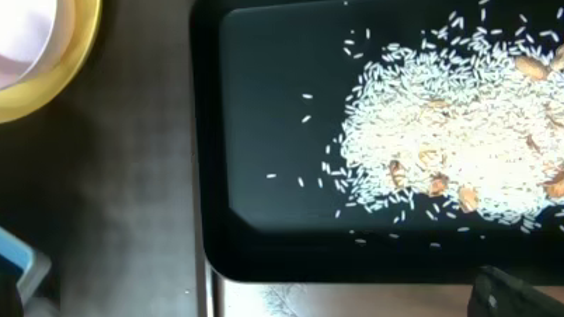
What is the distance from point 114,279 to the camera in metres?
0.33

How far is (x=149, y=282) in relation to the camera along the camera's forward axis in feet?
1.09

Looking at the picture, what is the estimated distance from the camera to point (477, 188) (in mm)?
303

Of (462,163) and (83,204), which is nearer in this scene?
(462,163)

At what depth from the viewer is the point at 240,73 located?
310 mm

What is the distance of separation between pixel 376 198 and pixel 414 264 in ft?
0.16

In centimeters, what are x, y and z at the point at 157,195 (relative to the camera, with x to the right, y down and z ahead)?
(-9.0, 2.7, 32.3)

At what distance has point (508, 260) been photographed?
30.5 centimetres

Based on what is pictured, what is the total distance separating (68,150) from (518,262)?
0.32 m

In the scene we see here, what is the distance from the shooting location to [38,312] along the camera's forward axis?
341 millimetres

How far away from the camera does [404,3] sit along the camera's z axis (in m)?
0.30

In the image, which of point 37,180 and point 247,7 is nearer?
point 247,7

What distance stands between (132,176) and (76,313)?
118mm

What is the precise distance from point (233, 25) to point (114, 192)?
14.8cm

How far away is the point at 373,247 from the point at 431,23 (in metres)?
0.15

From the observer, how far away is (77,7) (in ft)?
0.99

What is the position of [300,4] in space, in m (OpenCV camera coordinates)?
(0.012, -0.102, 0.301)

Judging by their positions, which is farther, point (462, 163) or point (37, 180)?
point (37, 180)

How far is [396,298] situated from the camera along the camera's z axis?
12.57 inches

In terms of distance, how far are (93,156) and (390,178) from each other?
0.692 feet

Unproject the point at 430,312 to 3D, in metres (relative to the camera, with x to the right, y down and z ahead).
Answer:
(0.098, 0.103, 0.319)
